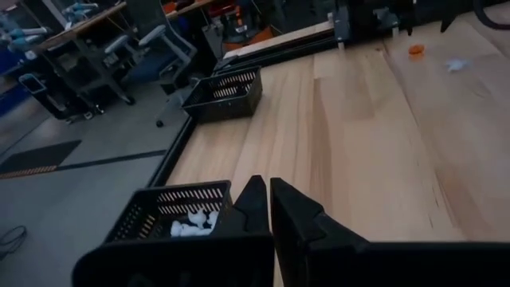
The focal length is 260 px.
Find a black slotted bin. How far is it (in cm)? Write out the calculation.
Location: (221, 91)
Edges: (185, 101), (261, 90)
Size in the image = √((261 − 185)² + (101 − 90)²) = 77 px
Actual size ≈ 16.0 cm
Depth = focal length × actual size / size in the image = 260 × 16.0 / 77 = 54.0 cm
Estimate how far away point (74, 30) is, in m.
2.77
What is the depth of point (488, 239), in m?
0.21
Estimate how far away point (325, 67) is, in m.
0.53
